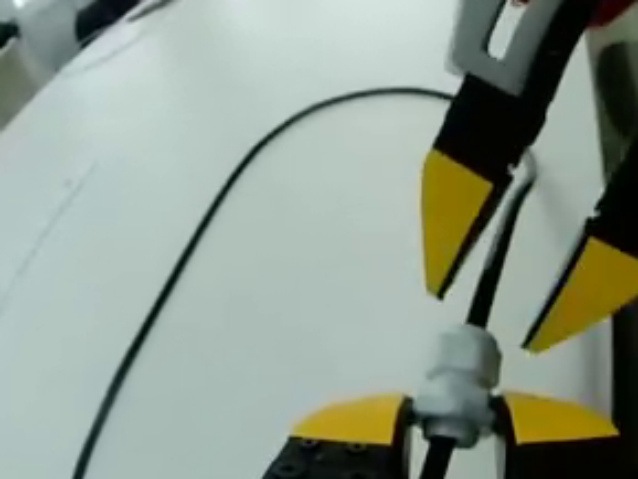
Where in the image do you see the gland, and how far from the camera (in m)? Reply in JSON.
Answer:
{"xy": [455, 376], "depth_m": 0.106}

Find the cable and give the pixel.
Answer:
(206,221)

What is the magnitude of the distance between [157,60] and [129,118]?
18.8cm

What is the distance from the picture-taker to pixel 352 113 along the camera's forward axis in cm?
43.0

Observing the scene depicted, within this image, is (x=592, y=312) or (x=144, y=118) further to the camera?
(x=144, y=118)

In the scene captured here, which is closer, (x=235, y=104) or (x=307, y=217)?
(x=307, y=217)

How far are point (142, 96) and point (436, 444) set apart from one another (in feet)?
2.26

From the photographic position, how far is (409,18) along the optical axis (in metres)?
0.53

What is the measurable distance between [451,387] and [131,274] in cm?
35.0

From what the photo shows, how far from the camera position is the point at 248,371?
288 millimetres

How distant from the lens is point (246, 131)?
0.47 metres

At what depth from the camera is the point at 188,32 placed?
0.81 meters

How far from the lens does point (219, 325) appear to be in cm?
32.0

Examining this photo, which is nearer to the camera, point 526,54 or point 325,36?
point 526,54

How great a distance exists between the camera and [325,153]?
15.81 inches

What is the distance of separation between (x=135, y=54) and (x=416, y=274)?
810 mm

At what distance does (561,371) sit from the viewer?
21.2cm

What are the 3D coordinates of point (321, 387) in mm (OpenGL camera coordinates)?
(-2, -85, -263)

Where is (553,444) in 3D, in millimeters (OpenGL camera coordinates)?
(42, -42, -76)
